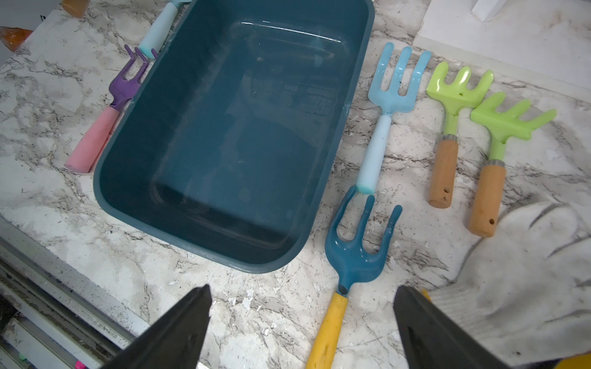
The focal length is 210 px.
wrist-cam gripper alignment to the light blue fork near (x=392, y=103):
right: 5.1 in; up: 2.0 in
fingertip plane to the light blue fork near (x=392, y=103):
9.5 in
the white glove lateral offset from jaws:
right: 8.9 in
